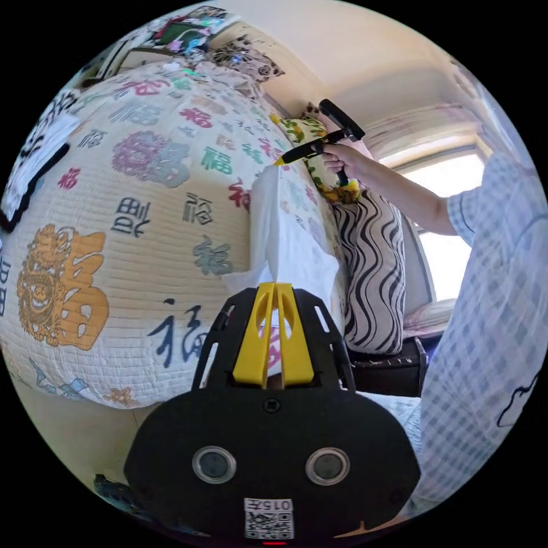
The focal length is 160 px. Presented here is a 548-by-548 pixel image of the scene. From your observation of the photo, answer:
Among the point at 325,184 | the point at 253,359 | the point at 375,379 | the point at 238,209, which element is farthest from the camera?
the point at 325,184

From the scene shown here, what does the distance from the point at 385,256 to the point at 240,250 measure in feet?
2.598

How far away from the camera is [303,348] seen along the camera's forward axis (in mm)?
73

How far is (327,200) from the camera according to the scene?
1154 mm

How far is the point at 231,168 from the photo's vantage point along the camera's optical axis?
15.52 inches

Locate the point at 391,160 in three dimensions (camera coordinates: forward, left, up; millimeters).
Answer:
(1180, -1227, 1280)

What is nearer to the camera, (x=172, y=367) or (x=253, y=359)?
(x=253, y=359)

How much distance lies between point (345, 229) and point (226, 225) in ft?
3.274

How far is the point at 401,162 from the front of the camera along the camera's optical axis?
3.855ft

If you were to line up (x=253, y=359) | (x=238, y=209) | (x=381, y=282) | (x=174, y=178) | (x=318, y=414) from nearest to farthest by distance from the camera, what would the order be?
(x=318, y=414)
(x=253, y=359)
(x=174, y=178)
(x=238, y=209)
(x=381, y=282)

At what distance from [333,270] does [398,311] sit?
1.481ft

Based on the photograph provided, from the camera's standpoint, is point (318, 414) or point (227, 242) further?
point (227, 242)

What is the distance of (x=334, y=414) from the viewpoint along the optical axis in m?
0.041

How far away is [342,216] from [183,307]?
1211 mm

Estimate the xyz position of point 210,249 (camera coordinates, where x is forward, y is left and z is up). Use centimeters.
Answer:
(30.1, 13.5, 6.0)

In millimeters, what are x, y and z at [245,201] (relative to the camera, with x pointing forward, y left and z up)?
(403, 89, 211)

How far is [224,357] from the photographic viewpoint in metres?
0.067

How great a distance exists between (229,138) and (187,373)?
2.253 ft

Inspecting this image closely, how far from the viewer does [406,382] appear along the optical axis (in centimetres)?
47.1

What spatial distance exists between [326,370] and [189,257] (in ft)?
0.942

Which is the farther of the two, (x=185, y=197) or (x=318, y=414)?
(x=185, y=197)

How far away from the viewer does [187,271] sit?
0.260 metres

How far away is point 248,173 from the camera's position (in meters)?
0.445
